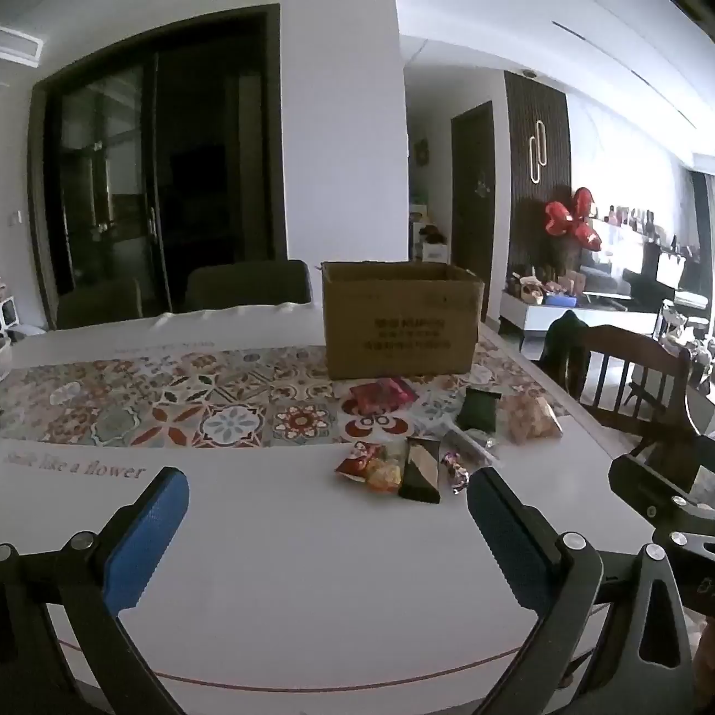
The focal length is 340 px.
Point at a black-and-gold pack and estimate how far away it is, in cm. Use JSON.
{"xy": [421, 469], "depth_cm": 31.4}
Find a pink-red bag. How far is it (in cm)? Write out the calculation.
Location: (380, 396)
Edge pixels: (379, 379), (389, 412)
Size in the image = √((389 - 379)² + (412 - 379)²) = 34 px
Actual size ≈ 4.5 cm
Depth = focal length · actual size / size in the image = 340 · 4.5 / 34 = 45.0 cm
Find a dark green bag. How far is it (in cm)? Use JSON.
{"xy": [479, 410], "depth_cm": 40.1}
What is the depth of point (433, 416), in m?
0.41
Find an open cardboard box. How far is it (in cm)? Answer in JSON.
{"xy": [400, 322], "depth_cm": 46.0}
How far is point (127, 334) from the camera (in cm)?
75.4
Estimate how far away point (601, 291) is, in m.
2.35
